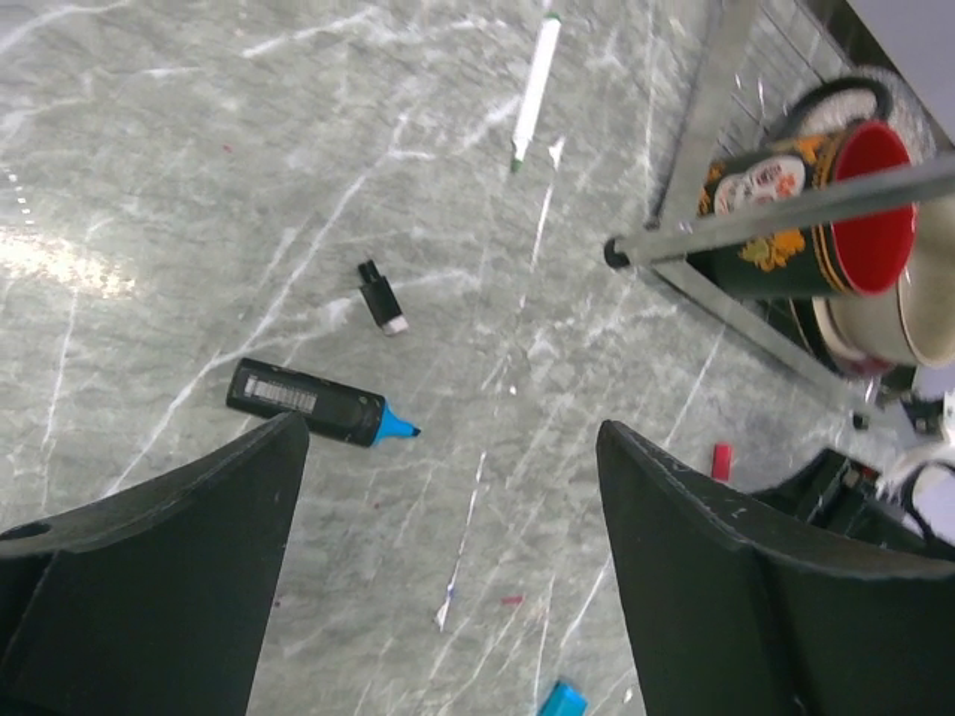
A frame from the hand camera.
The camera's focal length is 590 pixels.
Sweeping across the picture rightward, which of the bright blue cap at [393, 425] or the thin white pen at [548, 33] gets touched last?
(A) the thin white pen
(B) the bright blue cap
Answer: A
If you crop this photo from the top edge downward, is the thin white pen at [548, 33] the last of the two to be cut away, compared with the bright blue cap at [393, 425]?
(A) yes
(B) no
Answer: B
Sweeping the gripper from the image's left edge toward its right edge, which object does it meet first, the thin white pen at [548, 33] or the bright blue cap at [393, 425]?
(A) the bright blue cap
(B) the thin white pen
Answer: A
